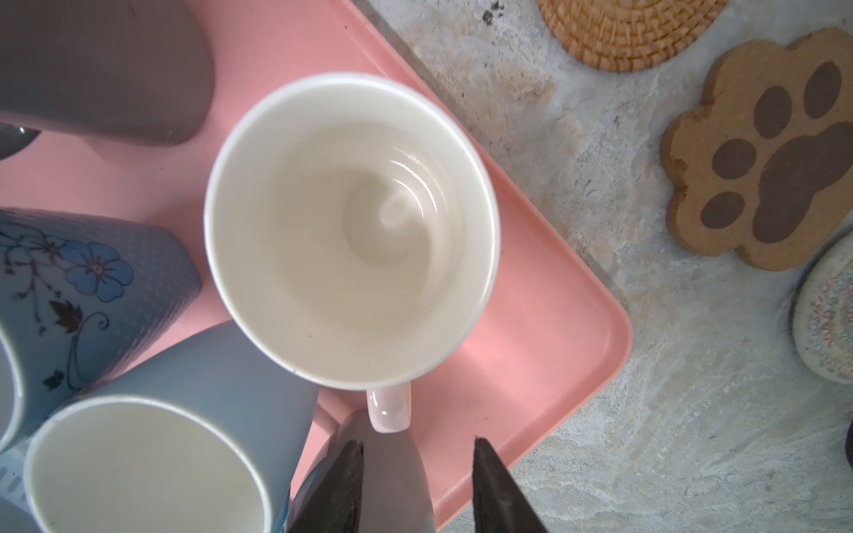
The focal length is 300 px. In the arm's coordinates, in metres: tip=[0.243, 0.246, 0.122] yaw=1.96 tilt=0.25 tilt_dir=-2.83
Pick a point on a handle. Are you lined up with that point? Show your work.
Handle: at (389, 409)
Going straight down, the gripper lands at: (414, 409)
Gap right in the picture ≈ -0.010 m
Gap up in the picture ≈ 0.001 m
Picture right, in the arm's axes = (cos(yaw), sin(yaw)) = (cos(1.96), sin(1.96)) = (-0.379, 0.925)
Picture up, in the arm's axes = (-sin(yaw), cos(yaw)) = (-0.925, -0.379)
Move = gap right * picture right + gap up * picture up = -0.010 * (-0.379, 0.925) + 0.001 * (-0.925, -0.379) = (0.003, -0.010) m
New position = tip + move = (0.243, 0.246) + (0.003, -0.010) = (0.246, 0.236) m
Length of the move = sqrt(0.003^2 + (-0.010)^2) = 0.010 m
Lined up (within 0.02 m)? 0.010 < 0.02, so yes
